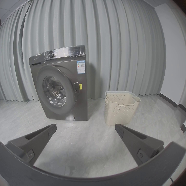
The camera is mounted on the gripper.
Depth reading at the laundry basket near 121,108? Give it in inches. Roughly is fine. Tell me briefly. -> Roughly 24 in from the viewpoint.
What is the depth value of the spot at pixel 104,90? Give it in inches. Roughly is fine. Tell me briefly. -> It's roughly 49 in from the lens.
So how far is the spot at pixel 91,85 from the laundry basket near 121,108? Give it in inches. Roughly is fine. Tell me briefly. -> They're about 28 in apart.
Estimate the true distance between the spot at pixel 137,87 and the spot at pixel 104,90. Give it in inches. Roughly is fine. Tell me briefly. -> I'd say 31 in.
Going by depth from the camera, is the spot at pixel 88,69 the nearer one relative to the spot at pixel 135,87? True or false? -> True.
